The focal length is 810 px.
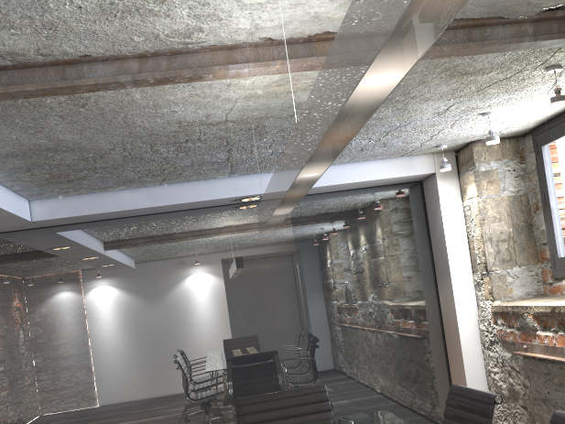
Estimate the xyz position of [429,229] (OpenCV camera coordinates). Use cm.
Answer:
(108, 13, 592)

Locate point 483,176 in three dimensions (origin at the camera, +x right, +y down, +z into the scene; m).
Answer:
(1.32, -0.24, 5.28)

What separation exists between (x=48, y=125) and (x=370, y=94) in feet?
7.90

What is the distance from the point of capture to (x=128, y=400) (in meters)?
5.64

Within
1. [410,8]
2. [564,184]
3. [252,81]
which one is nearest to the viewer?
[410,8]

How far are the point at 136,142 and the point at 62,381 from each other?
2348mm

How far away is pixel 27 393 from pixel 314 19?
157 inches

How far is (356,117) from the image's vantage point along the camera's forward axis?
148 centimetres

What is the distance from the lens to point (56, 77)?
2645 mm

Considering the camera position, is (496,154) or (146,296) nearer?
(496,154)

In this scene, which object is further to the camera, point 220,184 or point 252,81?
point 220,184

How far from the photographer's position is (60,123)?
11.3 ft

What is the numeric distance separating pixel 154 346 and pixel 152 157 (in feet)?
5.80

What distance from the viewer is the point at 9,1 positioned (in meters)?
2.12

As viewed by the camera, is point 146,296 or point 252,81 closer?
point 252,81

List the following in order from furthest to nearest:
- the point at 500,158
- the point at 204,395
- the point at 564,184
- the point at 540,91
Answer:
1. the point at 204,395
2. the point at 500,158
3. the point at 564,184
4. the point at 540,91

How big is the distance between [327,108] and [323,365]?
4415 millimetres

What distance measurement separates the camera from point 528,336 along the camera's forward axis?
4.57 m

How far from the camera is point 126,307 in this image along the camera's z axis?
571 cm

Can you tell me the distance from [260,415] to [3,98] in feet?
6.96

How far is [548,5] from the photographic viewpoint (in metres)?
2.67

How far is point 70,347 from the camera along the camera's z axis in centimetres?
565

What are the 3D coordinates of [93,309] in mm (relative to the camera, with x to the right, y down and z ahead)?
(-1297, 679, 5690)
